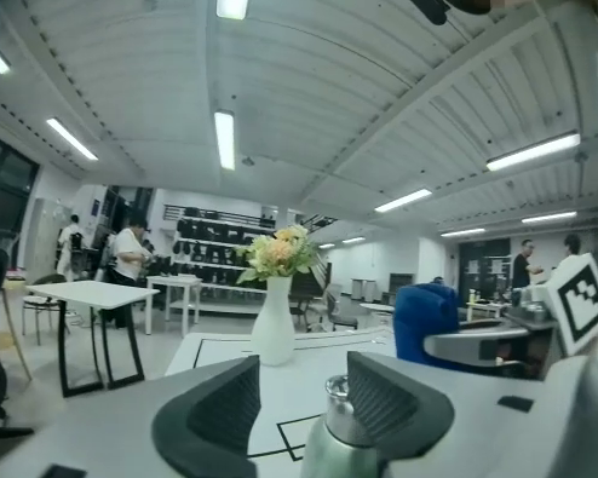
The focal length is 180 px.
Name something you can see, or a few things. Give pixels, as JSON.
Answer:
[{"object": "drink container", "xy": [338, 456]}]

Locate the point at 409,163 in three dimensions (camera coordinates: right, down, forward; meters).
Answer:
(1.671, -1.185, 2.482)

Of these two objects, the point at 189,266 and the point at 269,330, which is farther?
the point at 189,266

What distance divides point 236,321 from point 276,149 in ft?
9.554

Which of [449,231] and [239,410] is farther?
[449,231]

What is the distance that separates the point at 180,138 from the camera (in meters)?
2.339

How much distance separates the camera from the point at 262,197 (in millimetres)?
3932

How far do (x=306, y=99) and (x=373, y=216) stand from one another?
11.187 ft

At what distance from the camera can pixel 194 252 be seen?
3085 mm

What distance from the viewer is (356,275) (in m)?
5.004

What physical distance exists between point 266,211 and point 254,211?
0.299m

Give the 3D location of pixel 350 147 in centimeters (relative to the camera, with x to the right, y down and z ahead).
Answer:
(70.5, -129.4, 239.9)

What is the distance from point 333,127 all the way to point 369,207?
246.8 cm

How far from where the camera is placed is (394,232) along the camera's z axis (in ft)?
15.399

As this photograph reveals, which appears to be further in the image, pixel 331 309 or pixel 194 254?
pixel 194 254

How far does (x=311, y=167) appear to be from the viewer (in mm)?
3035

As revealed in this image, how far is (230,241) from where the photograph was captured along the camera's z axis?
10.758 ft

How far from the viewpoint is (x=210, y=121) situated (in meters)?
1.900
